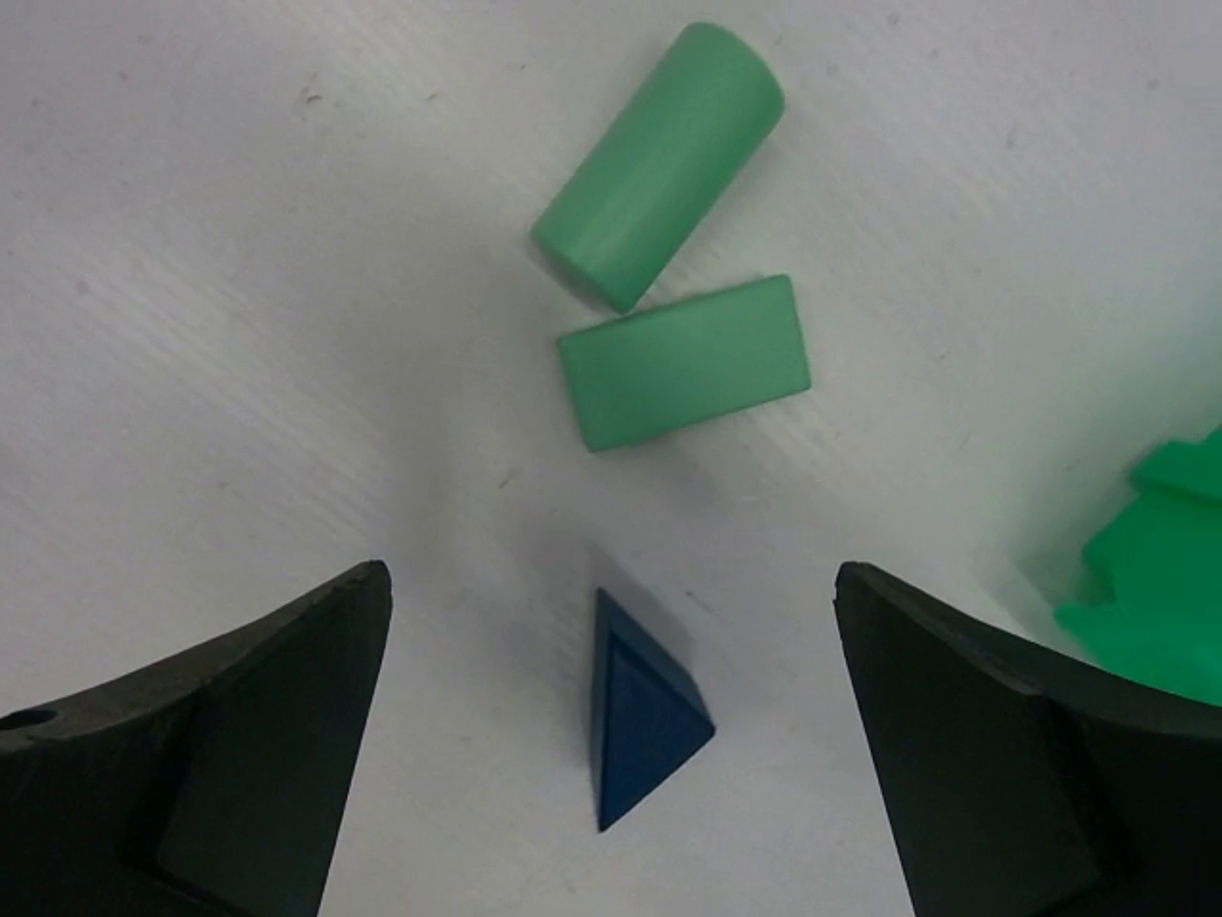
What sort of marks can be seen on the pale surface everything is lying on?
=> It has small dark specks and faint streaky scuff marks.
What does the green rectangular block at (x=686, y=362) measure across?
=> Roughly 29 mm.
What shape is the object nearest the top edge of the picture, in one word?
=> Cylinder
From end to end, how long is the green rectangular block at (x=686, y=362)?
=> 58 mm or so.
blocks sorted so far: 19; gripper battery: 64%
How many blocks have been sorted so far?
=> 19 blocks
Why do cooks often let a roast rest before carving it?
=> Resting lets the juices settle back through the meat so fewer run out when it is cut.
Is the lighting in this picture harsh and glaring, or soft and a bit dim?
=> Soft and a bit dim
